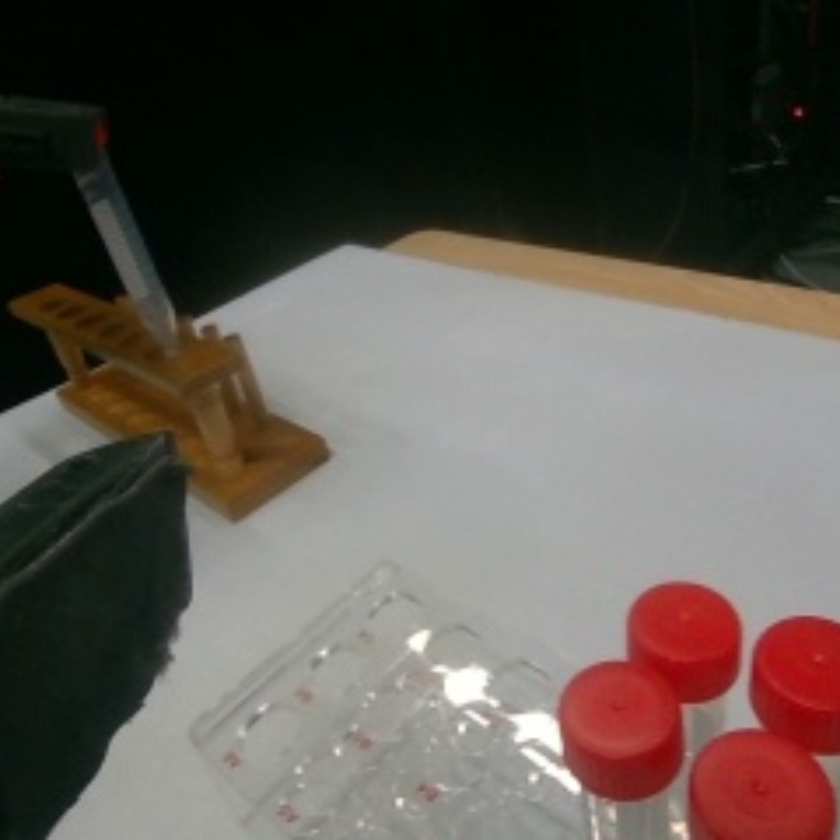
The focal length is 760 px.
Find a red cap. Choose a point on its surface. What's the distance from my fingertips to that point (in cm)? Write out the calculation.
Where the fingertips would meet: pixel (538, 463), depth ≈ 11.2 cm
Red cap: pixel (621, 708), depth ≈ 12.7 cm
Forward = object depth - fingertip depth = 12.7 - 11.2 = 1.5 cm
Right of the fingertips ≈ 1.5 cm
Down from the fingertips ≈ 4.2 cm
Total distance = sqrt(forward^2 + right^2 + down^2) = sqrt(1.5^2 + 1.5^2 + 4.2^2) = 4.7 cm
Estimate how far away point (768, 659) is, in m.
0.129
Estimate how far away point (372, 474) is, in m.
0.416
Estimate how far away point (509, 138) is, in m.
1.787
